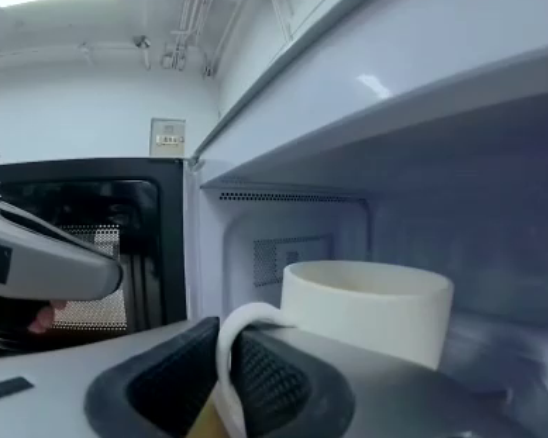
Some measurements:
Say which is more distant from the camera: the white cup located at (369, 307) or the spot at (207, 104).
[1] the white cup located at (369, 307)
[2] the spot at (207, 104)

2

